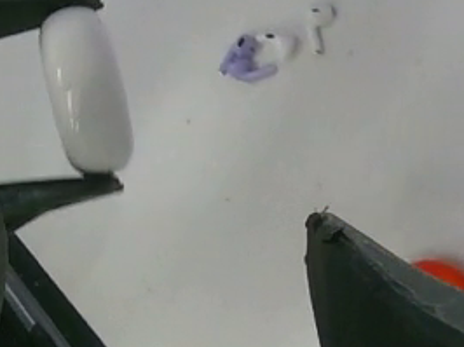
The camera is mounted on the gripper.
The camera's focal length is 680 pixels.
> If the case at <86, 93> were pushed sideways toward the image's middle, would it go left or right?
right
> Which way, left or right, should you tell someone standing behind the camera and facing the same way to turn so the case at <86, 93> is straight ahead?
left
